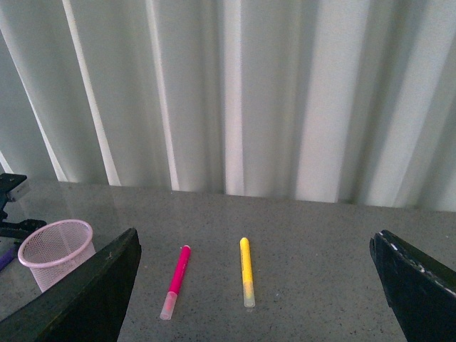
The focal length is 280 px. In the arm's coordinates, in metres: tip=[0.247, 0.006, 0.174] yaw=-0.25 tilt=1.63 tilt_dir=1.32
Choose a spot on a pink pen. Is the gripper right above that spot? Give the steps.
Pink pen: pixel (177, 281)
Spot straight below the gripper: below the picture
Error right in the picture ~ -0.093 m
Error up in the picture ~ 0.232 m
Picture right, in the arm's axes = (cos(yaw), sin(yaw)) = (cos(-0.25), sin(-0.25)) = (0.969, -0.247)
Picture up, in the arm's axes = (-sin(yaw), cos(yaw)) = (0.247, 0.969)
Move = error right * picture right + error up * picture up = -0.093 * (0.969, -0.247) + 0.232 * (0.247, 0.969) = (-0.033, 0.248) m
New position = tip + move = (0.247, 0.006) + (-0.033, 0.248) = (0.214, 0.254) m
Distance to move = sqrt((-0.033)**2 + 0.248**2) = 0.250 m
Lined up (within 0.02 m)? 0.250 >= 0.02, so no
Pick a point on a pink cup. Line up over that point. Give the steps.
Pink cup: pixel (54, 250)
Spot straight below the gripper: below the picture
Error right in the picture ~ -0.266 m
Error up in the picture ~ 0.232 m
Picture right, in the arm's axes = (cos(yaw), sin(yaw)) = (cos(-0.25), sin(-0.25)) = (0.969, -0.247)
Picture up, in the arm's axes = (-sin(yaw), cos(yaw)) = (0.247, 0.969)
Move = error right * picture right + error up * picture up = -0.266 * (0.969, -0.247) + 0.232 * (0.247, 0.969) = (-0.200, 0.291) m
New position = tip + move = (0.247, 0.006) + (-0.200, 0.291) = (0.047, 0.297) m
Distance to move = sqrt((-0.200)**2 + 0.291**2) = 0.353 m
Lined up before the move (within 0.02 m)? 0.353 >= 0.02, so no
